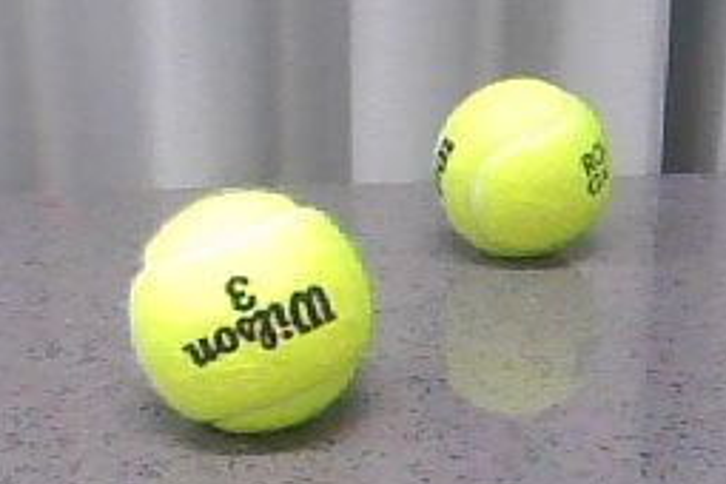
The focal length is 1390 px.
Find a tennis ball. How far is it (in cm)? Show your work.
Position in the image: (251, 300)
Edges: (129, 311), (371, 311)
Apparent size = 371 - 129 = 242 px
Real size ≈ 6.6 cm
Depth = focal length · real size / apparent size = 1390 · 6.6 / 242 = 37.9 cm
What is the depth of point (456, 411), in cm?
40.9
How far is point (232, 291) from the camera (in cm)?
36.6
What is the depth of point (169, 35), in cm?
63.9
